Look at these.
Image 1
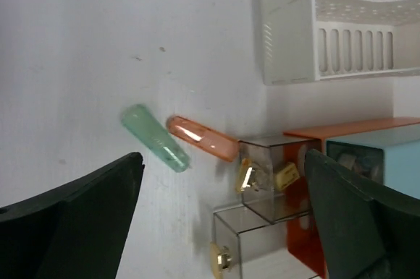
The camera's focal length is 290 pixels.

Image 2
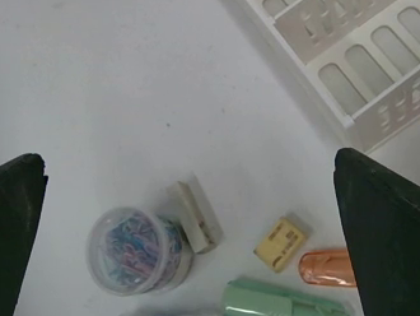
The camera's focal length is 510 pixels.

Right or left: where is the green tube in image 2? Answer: right
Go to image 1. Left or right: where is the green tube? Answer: left
